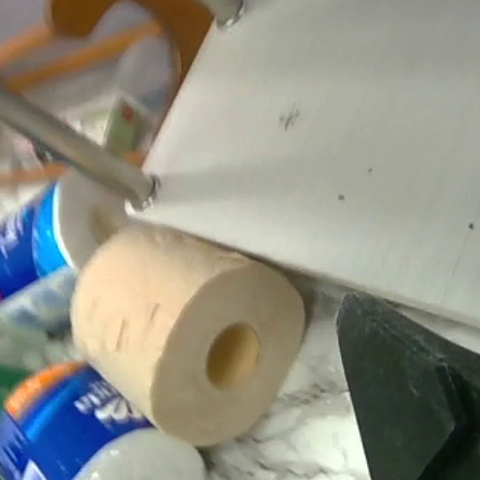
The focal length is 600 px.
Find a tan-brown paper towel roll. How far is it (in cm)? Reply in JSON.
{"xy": [183, 322], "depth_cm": 32.2}
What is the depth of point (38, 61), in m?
0.806
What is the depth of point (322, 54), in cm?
38.2
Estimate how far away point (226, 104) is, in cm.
43.0
